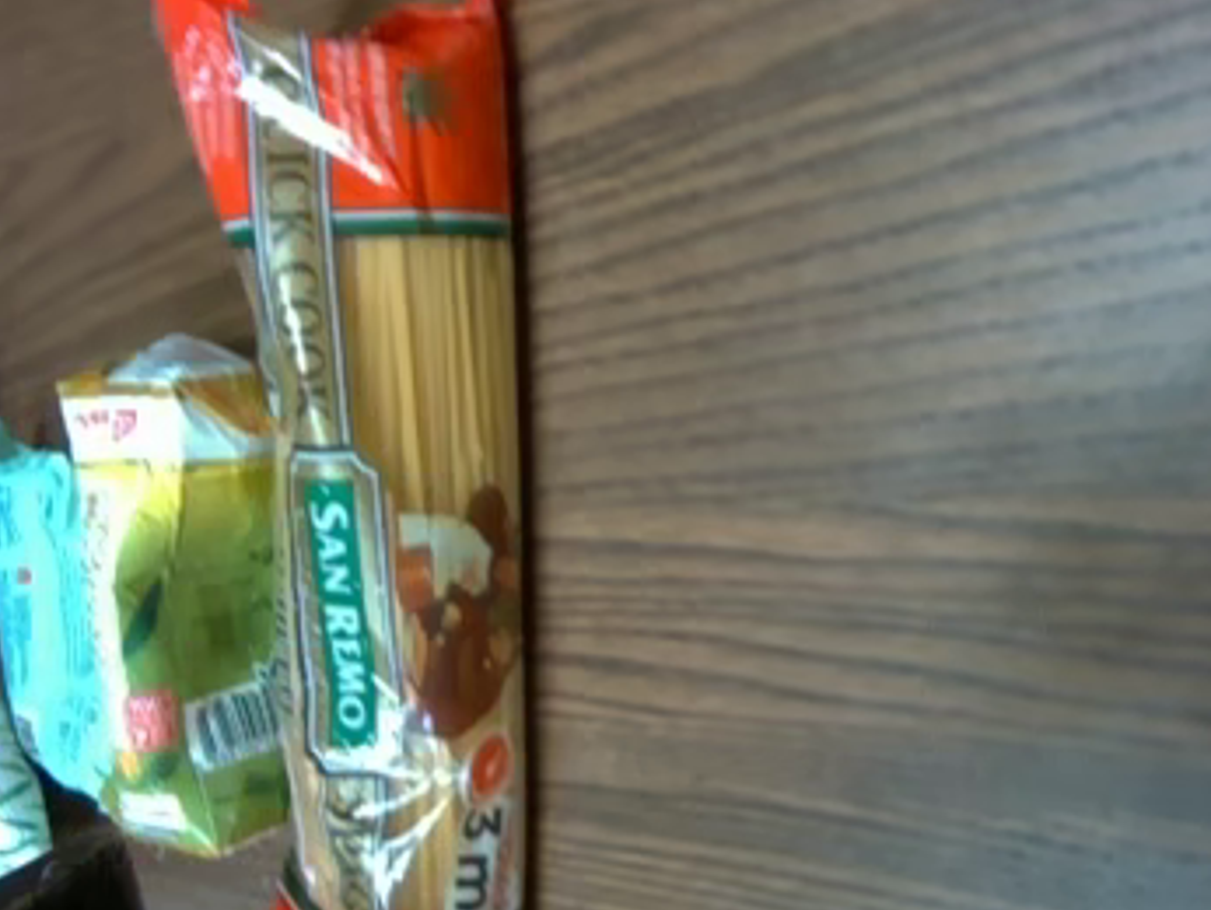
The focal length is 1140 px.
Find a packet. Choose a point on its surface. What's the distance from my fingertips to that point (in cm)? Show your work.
Where the fingertips would meet: at (684, 899), depth ≈ 9.5 cm
Packet: at (162, 414), depth ≈ 28.8 cm
Ahead = object depth - fingertip depth = 28.8 - 9.5 = 19.3 cm
Right of the fingertips ≈ -13.3 cm
Down from the fingertips ≈ -5.2 cm
Straight-line distance = √(ahead² + right² + down²) = √(19.3² + (-13.3)² + (-5.2)²) = 24.0 cm
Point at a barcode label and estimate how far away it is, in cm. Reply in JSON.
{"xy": [232, 715], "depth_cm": 31.0}
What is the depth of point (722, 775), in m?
0.281
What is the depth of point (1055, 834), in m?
0.246
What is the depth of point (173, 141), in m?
0.346
